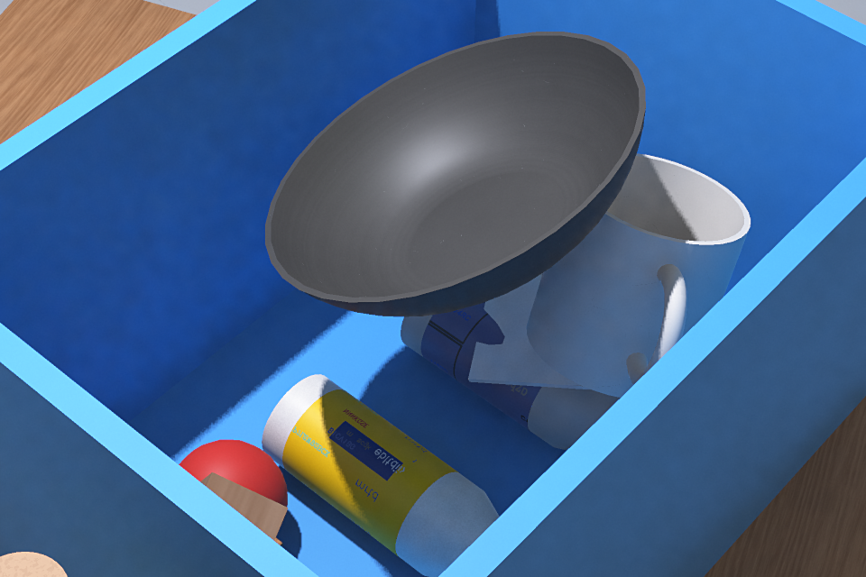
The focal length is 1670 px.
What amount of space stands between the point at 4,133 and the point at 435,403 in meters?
0.345

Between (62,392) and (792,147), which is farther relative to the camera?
(792,147)

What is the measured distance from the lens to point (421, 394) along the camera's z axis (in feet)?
2.999

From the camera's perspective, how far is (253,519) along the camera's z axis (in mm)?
762

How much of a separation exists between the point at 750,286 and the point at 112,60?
561 mm

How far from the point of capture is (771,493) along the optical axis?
2.836 feet

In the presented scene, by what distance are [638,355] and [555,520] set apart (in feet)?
0.591

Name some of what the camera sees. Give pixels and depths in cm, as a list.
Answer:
- bottle (376,475): 82.0 cm
- bowl (460,176): 81.6 cm

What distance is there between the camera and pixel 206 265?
88.0cm

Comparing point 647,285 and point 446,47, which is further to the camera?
point 446,47

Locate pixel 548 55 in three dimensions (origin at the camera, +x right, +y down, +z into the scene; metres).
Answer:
(0.056, -0.112, 0.801)

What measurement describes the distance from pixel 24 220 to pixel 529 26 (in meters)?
0.323

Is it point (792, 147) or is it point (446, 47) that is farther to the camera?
point (446, 47)

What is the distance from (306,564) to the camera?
0.842m

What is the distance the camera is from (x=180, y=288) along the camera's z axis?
2.864 feet

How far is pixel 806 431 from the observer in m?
0.852

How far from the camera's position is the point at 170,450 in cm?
88.8

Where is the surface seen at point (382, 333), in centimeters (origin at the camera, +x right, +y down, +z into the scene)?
(-2.9, 2.5, 94.3)
